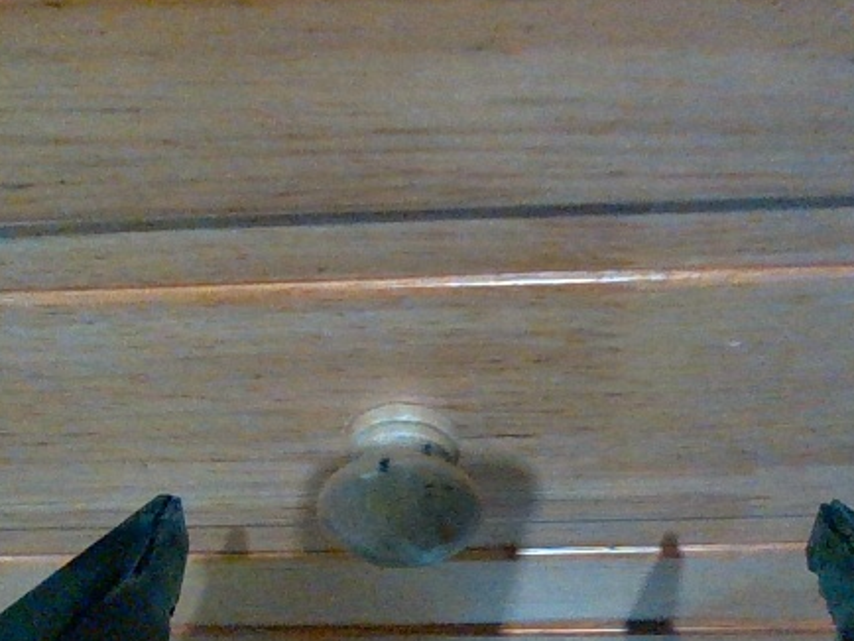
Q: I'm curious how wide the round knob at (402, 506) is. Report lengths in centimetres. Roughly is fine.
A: 2 centimetres
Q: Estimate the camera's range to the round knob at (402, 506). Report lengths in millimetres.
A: 111 millimetres
